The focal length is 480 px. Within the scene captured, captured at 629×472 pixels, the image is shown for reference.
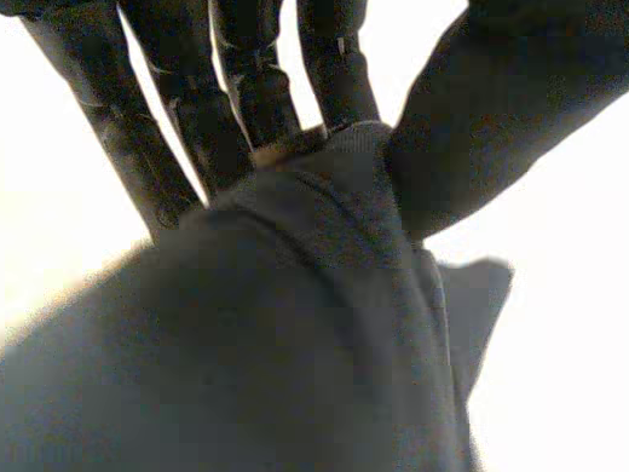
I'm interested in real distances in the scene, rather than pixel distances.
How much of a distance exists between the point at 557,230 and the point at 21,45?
49.7cm

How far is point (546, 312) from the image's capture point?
24.7 cm

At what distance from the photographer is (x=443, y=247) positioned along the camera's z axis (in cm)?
36.6

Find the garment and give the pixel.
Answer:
[267,383]

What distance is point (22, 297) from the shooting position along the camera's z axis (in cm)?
46.6

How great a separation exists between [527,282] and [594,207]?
69 mm

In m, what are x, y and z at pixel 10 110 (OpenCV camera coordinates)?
(-0.292, -0.120, 0.457)

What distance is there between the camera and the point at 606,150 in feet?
1.10

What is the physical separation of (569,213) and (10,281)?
19.32 inches

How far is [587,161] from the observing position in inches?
13.39

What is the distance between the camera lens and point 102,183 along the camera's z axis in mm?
491

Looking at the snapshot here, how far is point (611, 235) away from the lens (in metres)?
0.26

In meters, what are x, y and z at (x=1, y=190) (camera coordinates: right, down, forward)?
(-0.301, -0.044, 0.456)

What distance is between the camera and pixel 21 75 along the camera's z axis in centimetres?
46.0

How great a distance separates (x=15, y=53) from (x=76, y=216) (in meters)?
0.16
